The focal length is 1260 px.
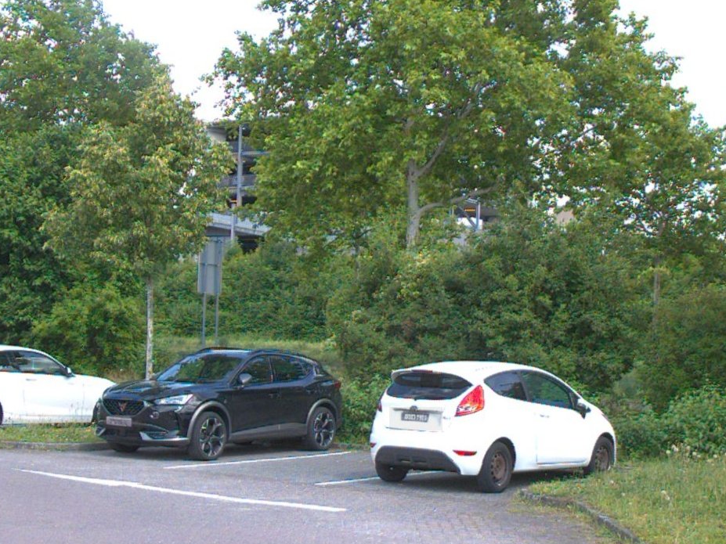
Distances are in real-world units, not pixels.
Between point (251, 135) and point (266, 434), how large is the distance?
2196 centimetres

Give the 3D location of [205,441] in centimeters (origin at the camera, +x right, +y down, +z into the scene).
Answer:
(-220, 226, 1755)

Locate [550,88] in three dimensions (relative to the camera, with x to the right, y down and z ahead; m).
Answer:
(4.58, -4.28, 31.46)

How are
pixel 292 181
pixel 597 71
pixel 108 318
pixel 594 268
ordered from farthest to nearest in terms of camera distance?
1. pixel 292 181
2. pixel 597 71
3. pixel 108 318
4. pixel 594 268

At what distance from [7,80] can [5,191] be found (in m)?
10.5

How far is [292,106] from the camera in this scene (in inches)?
1595

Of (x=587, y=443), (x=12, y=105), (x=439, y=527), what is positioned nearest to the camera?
(x=439, y=527)

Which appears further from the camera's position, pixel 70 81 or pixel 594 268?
pixel 70 81

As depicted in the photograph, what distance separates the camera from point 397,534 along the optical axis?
10.8m

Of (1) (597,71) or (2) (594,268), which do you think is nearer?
(2) (594,268)

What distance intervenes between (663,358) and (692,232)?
94.2 feet

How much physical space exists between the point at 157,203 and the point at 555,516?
1094 cm

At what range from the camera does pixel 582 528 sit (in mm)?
11295

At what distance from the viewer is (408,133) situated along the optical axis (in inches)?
1307

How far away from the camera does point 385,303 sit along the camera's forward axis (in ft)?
87.3

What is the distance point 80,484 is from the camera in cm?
1380

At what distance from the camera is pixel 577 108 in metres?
38.0

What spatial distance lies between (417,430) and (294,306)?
62313 millimetres

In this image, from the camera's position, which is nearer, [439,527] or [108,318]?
[439,527]

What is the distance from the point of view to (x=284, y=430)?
62.3 ft

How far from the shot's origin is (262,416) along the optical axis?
60.1 feet

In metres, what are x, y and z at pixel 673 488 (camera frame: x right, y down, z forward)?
(3.04, 2.03, 12.42)

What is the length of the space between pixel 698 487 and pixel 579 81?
2336 centimetres
